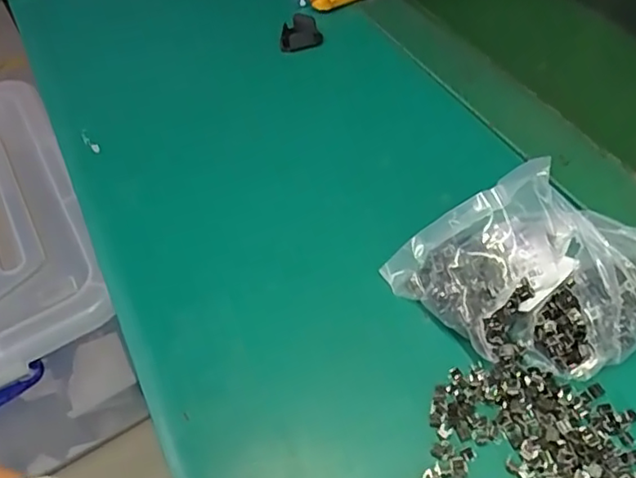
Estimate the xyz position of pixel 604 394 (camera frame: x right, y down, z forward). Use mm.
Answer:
(154, 84, 316)

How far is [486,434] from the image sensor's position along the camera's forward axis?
30.8 centimetres

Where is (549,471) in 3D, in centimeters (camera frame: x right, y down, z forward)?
(11.5, 11.5, 29.2)

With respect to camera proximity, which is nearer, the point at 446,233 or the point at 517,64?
the point at 446,233

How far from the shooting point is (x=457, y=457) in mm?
301

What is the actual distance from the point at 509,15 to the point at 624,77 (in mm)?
194

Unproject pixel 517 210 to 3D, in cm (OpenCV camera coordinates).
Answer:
(11.7, -1.7, 34.3)

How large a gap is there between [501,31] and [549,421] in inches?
20.82

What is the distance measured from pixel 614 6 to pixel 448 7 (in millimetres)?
229

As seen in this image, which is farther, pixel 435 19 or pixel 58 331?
pixel 58 331

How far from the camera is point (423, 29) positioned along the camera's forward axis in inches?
25.60

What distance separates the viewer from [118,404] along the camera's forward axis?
3.551 ft

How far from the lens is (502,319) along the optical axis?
33.7 centimetres

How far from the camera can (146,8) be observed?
761 mm

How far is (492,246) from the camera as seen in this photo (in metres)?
0.341

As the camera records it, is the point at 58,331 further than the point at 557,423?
Yes

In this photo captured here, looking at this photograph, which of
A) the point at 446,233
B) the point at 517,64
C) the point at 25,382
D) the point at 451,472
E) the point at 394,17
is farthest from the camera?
the point at 25,382

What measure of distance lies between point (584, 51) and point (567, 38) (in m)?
0.031

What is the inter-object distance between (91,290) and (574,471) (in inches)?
27.13

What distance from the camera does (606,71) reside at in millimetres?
749

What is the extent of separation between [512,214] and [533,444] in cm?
12.7

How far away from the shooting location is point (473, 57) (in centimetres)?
70.4

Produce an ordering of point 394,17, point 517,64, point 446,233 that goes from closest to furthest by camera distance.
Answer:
point 446,233, point 394,17, point 517,64
